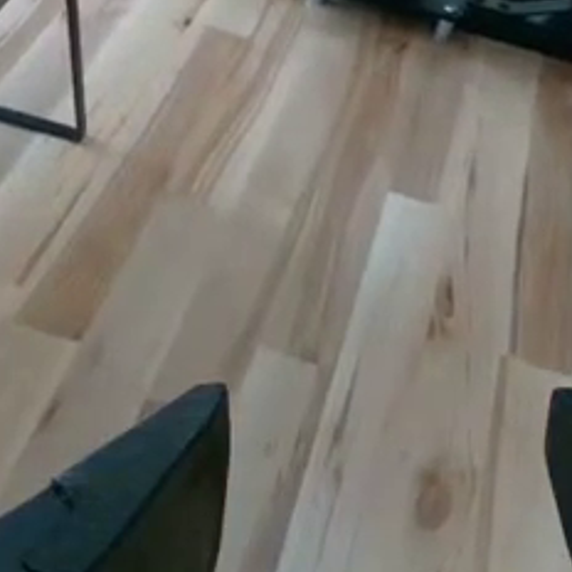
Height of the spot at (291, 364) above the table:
0.0 inches.
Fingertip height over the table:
10.9 inches.
